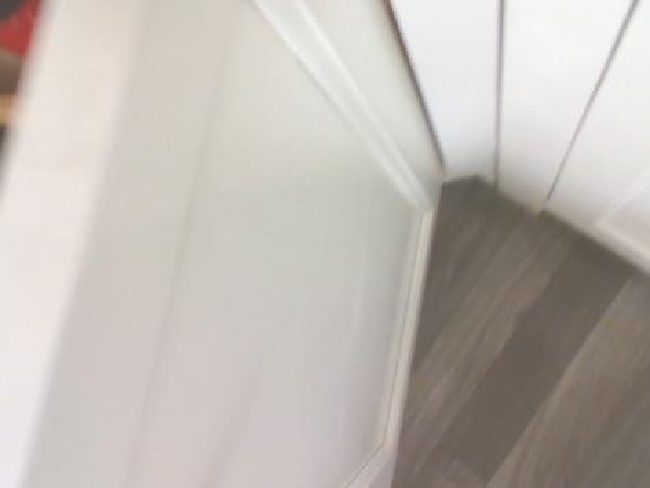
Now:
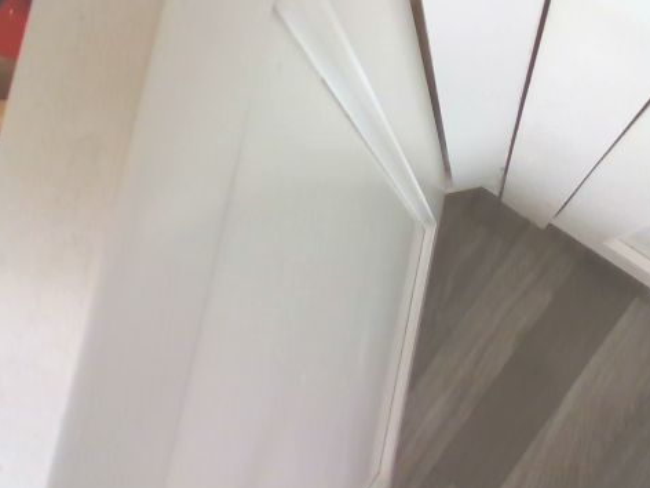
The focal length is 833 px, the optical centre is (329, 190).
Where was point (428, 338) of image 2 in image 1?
[431, 320]
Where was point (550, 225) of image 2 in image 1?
[543, 211]
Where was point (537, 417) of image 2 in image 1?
[537, 393]
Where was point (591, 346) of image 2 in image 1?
[587, 325]
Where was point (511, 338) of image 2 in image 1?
[511, 319]
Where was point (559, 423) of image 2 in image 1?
[558, 400]
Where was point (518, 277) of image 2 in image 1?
[516, 261]
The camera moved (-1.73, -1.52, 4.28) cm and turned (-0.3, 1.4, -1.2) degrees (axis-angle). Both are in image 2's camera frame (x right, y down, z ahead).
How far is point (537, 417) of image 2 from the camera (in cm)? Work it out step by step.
Same point in image 1: (537, 393)
Lens distortion: small
With the camera's turn undone = (537, 393) rotated by (0.3, -1.4, 1.2) degrees = (511, 391)
Shift in x = 511 - 537 = -26 px
Pixels from centre = 511 - 329 = 182 px
Depth = (focal length * move right - pixels from centre * move ahead) / shift = (833 * (-1.73) - 182 * 4.28) / (-26) = (-1441.09 - 778.96) / (-26) = -2220.05 / (-26) = 85.4 cm
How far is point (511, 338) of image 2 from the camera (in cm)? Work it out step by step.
Same point in image 1: (511, 319)
Lens distortion: small
With the camera's turn undone = (511, 319) rotated by (0.3, -1.4, 1.2) degrees = (487, 317)
Shift in x = 487 - 511 = -24 px
Pixels from centre = 487 - 329 = 158 px
Depth = (focal length * move right - pixels from centre * move ahead) / shift = (833 * (-1.73) - 158 * 4.28) / (-24) = (-1441.09 - 676.24) / (-24) = -2117.33 / (-24) = 88.2 cm
